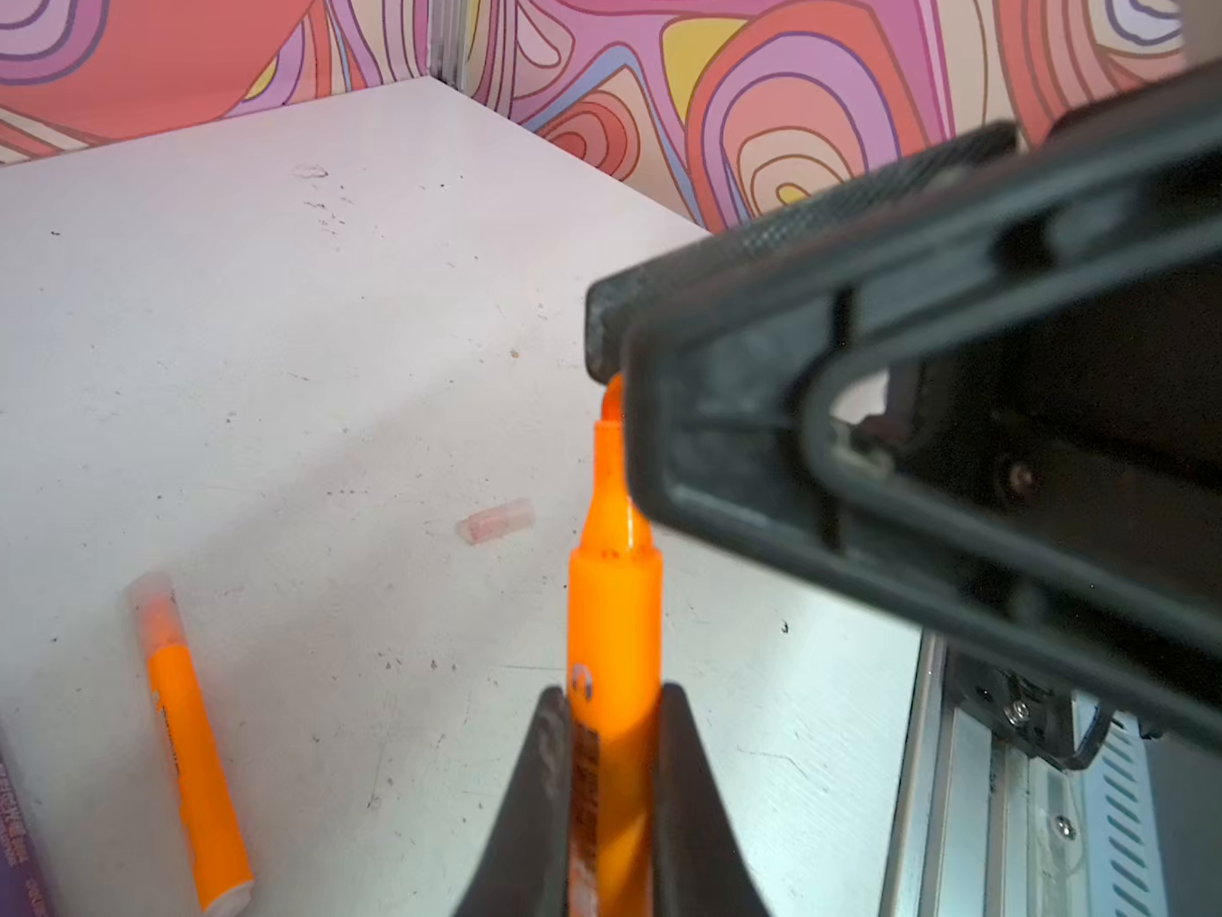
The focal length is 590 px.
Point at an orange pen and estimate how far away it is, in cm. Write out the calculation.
Location: (617, 560)
Edge pixels: (568, 651), (660, 651)
Size in the image = 660 - 568 = 92 px
Real size: about 1.4 cm
Depth = focal length * real size / size in the image = 590 * 1.4 / 92 = 9.0 cm
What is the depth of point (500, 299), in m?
0.48
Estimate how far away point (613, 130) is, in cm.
73.6
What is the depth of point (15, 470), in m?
0.29
